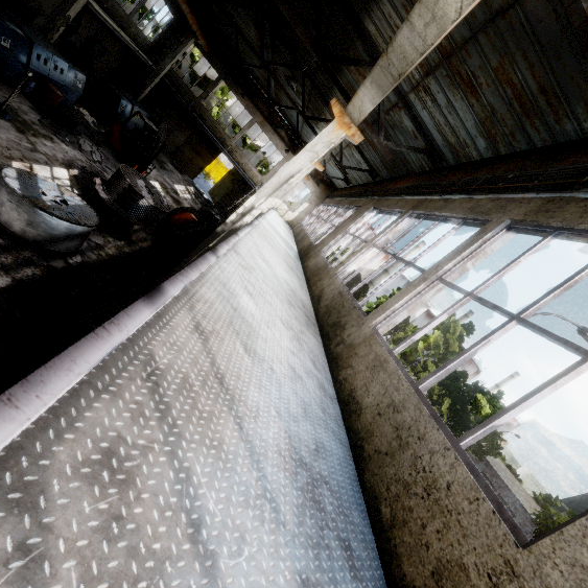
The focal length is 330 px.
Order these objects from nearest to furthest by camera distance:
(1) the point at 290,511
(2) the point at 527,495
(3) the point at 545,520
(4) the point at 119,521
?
(4) the point at 119,521, (1) the point at 290,511, (3) the point at 545,520, (2) the point at 527,495

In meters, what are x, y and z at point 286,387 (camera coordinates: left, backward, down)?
(0.07, -3.29, 0.94)

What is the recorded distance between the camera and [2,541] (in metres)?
0.86

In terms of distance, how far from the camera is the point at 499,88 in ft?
21.0

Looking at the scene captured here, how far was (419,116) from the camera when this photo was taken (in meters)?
9.60

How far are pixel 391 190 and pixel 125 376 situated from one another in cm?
1249

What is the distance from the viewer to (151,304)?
0.96m

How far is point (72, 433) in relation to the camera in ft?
4.00

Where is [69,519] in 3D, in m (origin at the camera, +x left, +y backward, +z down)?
(0.71, -1.02, 0.72)

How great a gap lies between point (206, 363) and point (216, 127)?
93.8 ft

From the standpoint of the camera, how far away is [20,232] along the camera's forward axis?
7.31 metres

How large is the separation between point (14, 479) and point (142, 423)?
1.85ft

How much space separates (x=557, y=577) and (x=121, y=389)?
8.18 feet

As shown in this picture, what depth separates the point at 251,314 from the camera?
395 cm

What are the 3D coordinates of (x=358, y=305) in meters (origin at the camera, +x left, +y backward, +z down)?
(-1.29, -6.70, 0.24)

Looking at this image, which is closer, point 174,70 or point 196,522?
point 196,522

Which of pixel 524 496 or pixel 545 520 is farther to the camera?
pixel 524 496

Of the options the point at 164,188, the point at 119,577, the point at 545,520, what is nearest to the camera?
the point at 119,577

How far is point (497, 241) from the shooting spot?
526 cm

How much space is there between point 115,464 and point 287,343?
3194mm

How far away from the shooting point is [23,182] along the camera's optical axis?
7.61 metres

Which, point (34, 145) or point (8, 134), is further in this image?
point (34, 145)

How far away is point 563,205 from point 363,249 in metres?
5.14
